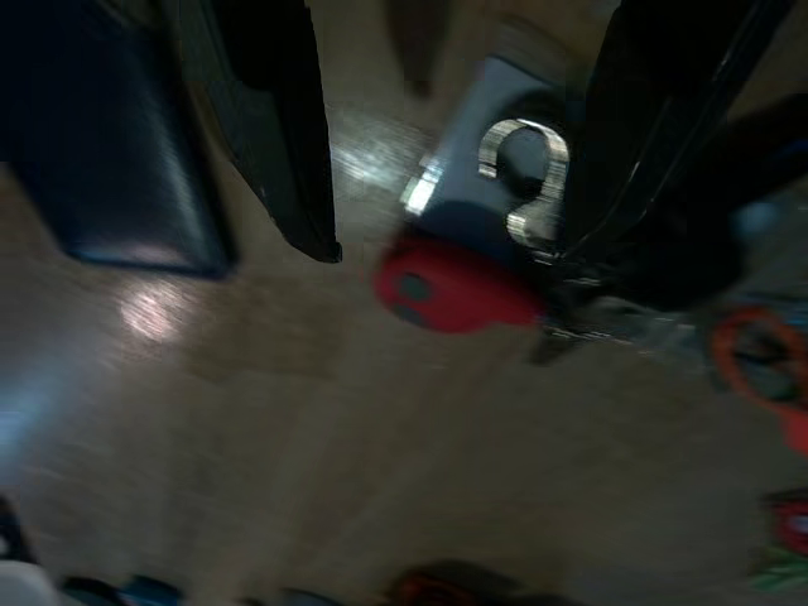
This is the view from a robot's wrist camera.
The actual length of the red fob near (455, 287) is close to 51 millimetres.
